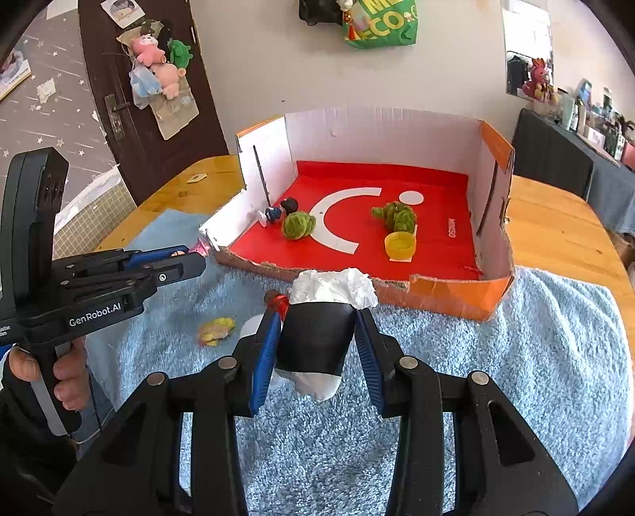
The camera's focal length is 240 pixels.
<question>I'm wondering how far the red-floored box at [437, 238] is from the yellow scrap at [216, 332]. Use inches. No need to be exact. Use a full sentence.</question>
<answer>The direct distance between the yellow scrap at [216, 332] and the red-floored box at [437, 238] works out to 9 inches.</answer>
<question>Say which is more distant from the camera: the red-floored box at [437, 238] or the yellow scrap at [216, 332]. Use a full sentence.</question>
<answer>When the red-floored box at [437, 238] and the yellow scrap at [216, 332] are compared by camera distance, the farther is the red-floored box.</answer>
<question>Give me the direct distance from the spot at [493, 327] to the spot at [402, 287]. Use inches. No need to be exact. Use a full sentence.</question>
<answer>The Euclidean distance from the spot at [493, 327] to the spot at [402, 287] measures 4 inches.</answer>
<question>What's the z-distance of the spot at [493, 327] from the camera, in inches? No need to be exact. Use a full sentence.</question>
<answer>The distance from the camera to the spot at [493, 327] comes out to 6 inches.</answer>
<question>4 inches: is the spot at [351, 364] farther than that from the camera?</question>
<answer>Yes.</answer>
<question>For the spot at [290, 58] and the spot at [519, 229], which is farther from the camera? Use a full sentence.</question>
<answer>Of the spot at [290, 58] and the spot at [519, 229], the camera is farther from the spot at [290, 58].</answer>
